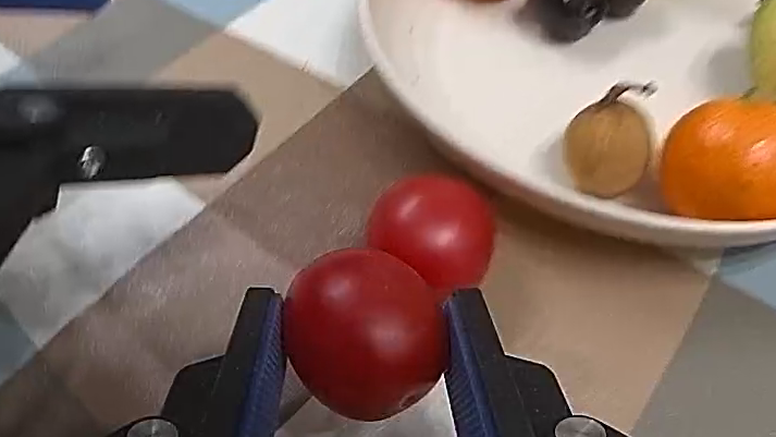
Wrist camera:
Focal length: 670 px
Judged by distance to the camera, the cream plate @ [478, 74] versus the red tomato @ [362, 329] is farther.
Considering only the image's vertical axis, the way the cream plate @ [478, 74] lies from the red tomato @ [362, 329] is up.
